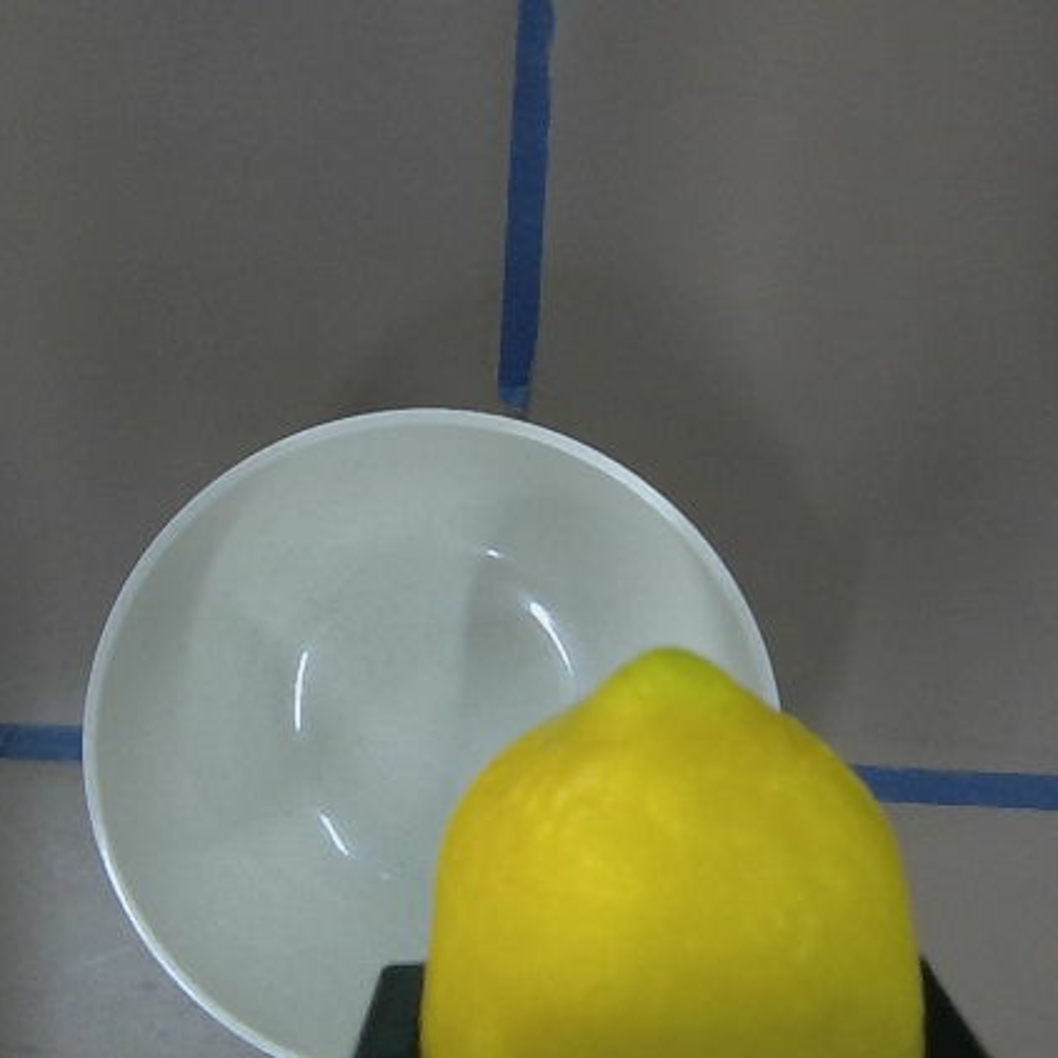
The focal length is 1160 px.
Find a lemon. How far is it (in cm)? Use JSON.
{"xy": [676, 1001], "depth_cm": 12.1}
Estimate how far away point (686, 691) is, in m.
0.145
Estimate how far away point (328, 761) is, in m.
0.316
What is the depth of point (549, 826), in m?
0.133
